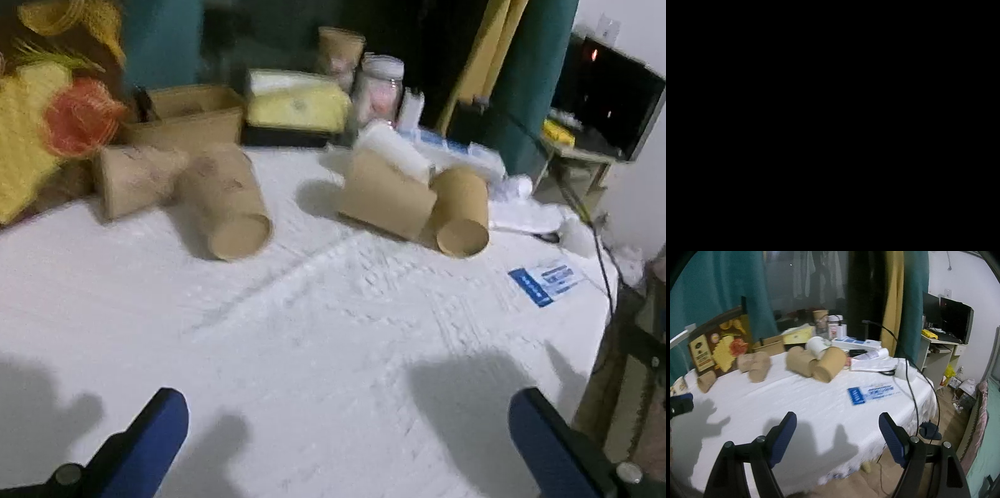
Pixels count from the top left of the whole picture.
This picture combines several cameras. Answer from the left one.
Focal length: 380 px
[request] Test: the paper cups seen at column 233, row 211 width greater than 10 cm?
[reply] Nope
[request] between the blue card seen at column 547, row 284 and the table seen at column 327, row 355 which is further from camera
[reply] blue card
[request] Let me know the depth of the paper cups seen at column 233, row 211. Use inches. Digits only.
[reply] 11.3
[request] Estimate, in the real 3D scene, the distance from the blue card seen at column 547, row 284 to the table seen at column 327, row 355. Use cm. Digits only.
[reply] 27.9
